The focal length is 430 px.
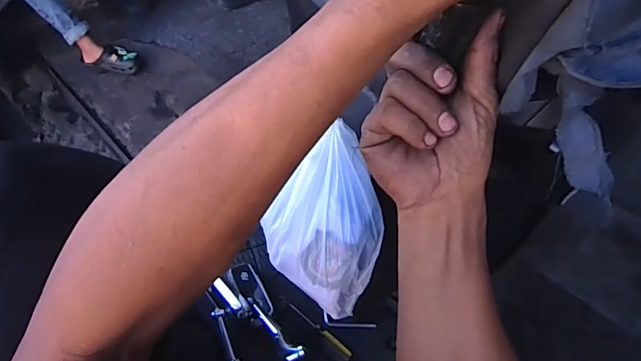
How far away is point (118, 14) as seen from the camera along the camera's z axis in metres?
1.689

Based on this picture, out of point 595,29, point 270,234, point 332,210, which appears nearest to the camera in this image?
point 595,29

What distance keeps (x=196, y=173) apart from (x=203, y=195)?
12 millimetres

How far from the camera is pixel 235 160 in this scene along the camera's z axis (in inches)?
8.39

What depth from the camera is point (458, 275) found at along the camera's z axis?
0.311m

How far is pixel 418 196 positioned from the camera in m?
0.301

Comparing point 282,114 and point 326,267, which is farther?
point 326,267

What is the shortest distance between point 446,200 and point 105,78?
152.9 cm

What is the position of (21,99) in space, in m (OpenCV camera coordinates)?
(-1.094, -0.296, 1.517)

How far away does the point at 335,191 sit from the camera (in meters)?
0.452

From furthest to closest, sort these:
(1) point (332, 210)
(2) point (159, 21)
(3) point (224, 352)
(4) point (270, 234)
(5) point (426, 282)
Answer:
1. (2) point (159, 21)
2. (3) point (224, 352)
3. (4) point (270, 234)
4. (1) point (332, 210)
5. (5) point (426, 282)

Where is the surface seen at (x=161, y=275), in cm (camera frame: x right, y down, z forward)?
(-8.1, 4.8, 21.3)

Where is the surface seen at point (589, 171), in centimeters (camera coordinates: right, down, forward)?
(17.9, -0.5, 30.7)

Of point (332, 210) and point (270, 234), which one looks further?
point (270, 234)

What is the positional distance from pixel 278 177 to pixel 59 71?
1664 millimetres

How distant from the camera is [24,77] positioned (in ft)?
5.266

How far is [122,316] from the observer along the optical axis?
0.212m

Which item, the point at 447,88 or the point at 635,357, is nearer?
the point at 447,88

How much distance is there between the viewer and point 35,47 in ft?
5.359

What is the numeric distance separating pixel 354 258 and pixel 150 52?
4.674 ft

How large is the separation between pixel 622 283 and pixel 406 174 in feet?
2.905

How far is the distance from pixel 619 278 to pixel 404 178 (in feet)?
2.925

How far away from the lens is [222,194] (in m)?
0.213
